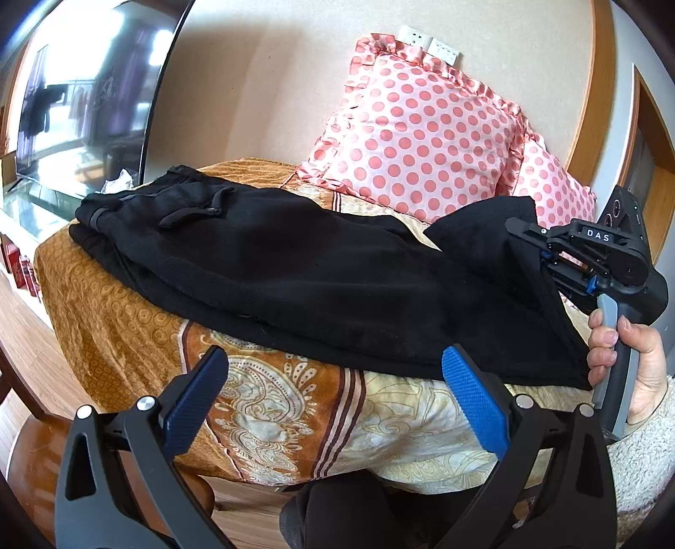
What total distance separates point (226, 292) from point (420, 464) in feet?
1.026

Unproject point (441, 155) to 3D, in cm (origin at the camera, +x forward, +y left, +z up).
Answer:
(50.2, -23.1, 26.8)

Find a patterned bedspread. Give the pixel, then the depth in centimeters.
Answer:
(262,406), 14.0 centimeters

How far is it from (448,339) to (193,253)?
195 millimetres

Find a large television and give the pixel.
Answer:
(85,97)

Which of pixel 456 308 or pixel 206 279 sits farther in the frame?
pixel 456 308

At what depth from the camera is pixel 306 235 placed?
24.5 cm

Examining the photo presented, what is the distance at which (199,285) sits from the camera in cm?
12.7

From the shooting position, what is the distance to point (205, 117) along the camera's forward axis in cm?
57.6

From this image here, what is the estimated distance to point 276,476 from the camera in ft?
0.683

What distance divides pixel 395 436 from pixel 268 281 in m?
0.133

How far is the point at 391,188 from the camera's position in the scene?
0.522 m

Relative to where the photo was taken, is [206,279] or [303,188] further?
[303,188]

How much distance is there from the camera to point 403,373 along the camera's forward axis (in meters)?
0.151

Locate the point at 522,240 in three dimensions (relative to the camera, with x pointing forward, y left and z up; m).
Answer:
(0.191, -0.169, 0.032)

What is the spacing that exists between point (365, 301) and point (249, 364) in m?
0.090

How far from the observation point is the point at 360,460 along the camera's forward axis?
0.177 m

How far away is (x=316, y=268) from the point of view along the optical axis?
210 millimetres
